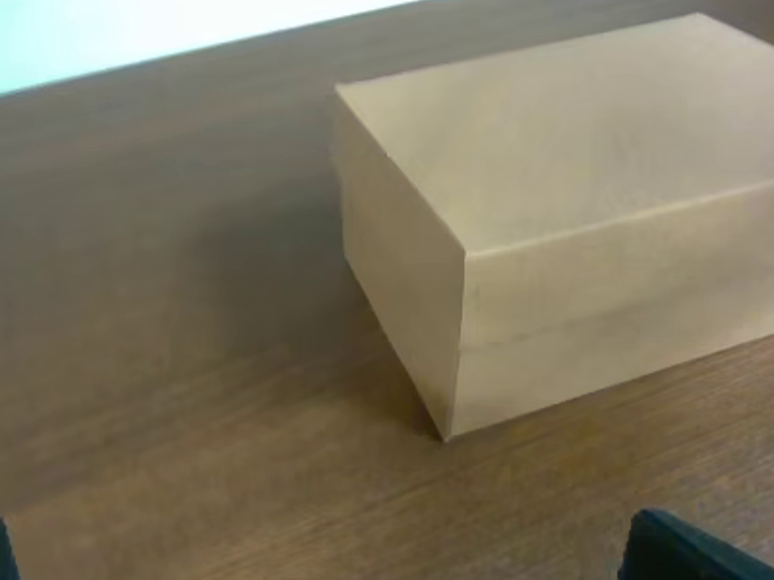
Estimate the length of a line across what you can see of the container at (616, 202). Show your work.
True size ≈ 16.0 cm
Edges: (612, 32), (679, 362)
Apparent size = √((679 - 612)² + (362 - 32)²) = 337 px
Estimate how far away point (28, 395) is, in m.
0.301
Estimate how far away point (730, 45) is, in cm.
28.6
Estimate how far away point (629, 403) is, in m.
0.276
